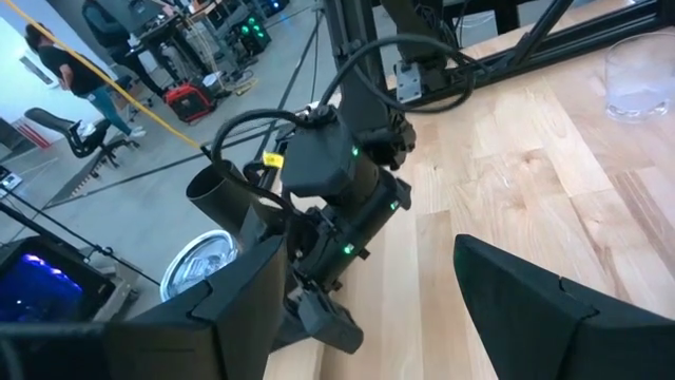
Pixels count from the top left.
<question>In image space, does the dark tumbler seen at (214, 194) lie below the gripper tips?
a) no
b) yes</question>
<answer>a</answer>
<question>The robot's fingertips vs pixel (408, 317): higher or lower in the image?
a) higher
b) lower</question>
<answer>a</answer>
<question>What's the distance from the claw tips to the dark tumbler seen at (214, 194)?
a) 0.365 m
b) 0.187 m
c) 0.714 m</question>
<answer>a</answer>
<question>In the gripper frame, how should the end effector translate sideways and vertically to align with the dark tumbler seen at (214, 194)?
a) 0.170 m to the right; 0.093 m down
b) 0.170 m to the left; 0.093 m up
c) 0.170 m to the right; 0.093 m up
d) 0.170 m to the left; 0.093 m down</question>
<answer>d</answer>
